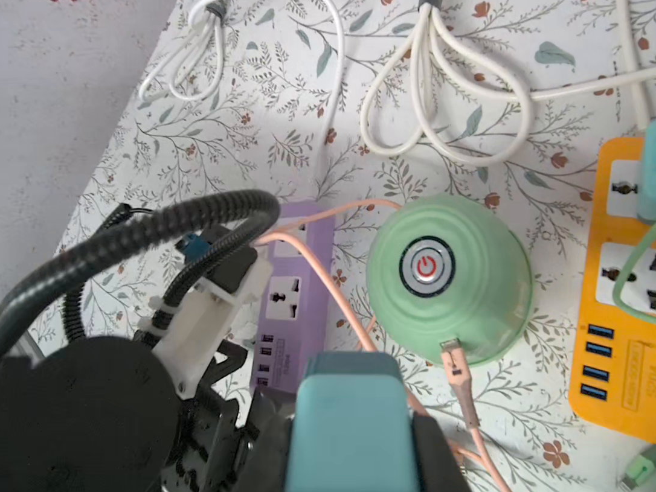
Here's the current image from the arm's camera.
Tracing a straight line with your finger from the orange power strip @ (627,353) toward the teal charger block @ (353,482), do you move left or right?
Left
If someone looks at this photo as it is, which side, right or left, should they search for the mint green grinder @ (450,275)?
Right
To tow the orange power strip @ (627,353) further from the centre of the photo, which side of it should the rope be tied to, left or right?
Right
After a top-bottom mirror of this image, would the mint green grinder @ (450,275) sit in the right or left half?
Right
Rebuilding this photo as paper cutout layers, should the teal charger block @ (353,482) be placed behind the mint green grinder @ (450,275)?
No
